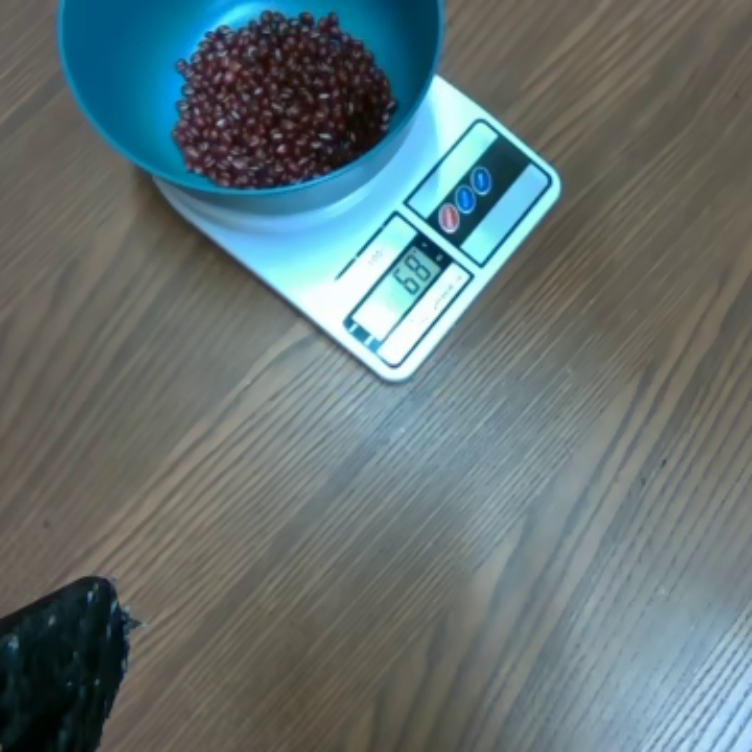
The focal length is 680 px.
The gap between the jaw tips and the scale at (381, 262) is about 28.6 centimeters.
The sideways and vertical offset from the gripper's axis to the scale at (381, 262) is 4.0 centimeters left and 3.2 centimeters down.
